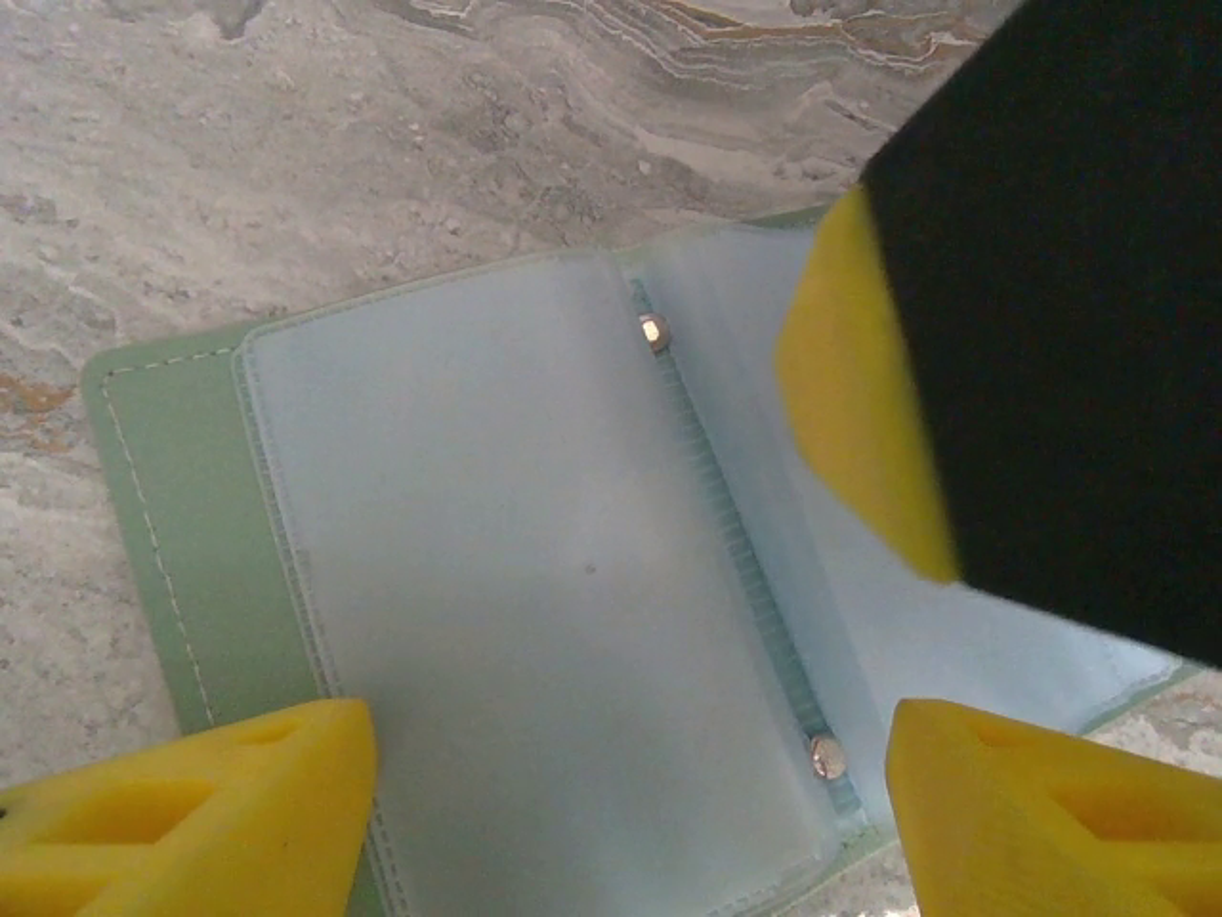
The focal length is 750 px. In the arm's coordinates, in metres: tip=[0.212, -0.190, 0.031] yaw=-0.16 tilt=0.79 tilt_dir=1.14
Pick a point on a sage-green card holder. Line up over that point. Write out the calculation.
Sage-green card holder: at (443, 501)
Going straight down, the gripper lands at: (600, 735)
Error right in the picture ~ -0.025 m
Error up in the picture ~ 0.034 m
Picture right, in the arm's axes = (cos(yaw), sin(yaw)) = (cos(-0.16), sin(-0.16)) = (0.987, -0.159)
Picture up, in the arm's axes = (-sin(yaw), cos(yaw)) = (0.159, 0.987)
Move = error right * picture right + error up * picture up = -0.025 * (0.987, -0.159) + 0.034 * (0.159, 0.987) = (-0.019, 0.038) m
Goal = tip + move = (0.212, -0.190) + (-0.019, 0.038) = (0.193, -0.152) m
Length of the move = sqrt((-0.019)**2 + 0.038**2) = 0.042 m
Lined up before the move (within 0.02 m)? 0.042 >= 0.02, so no
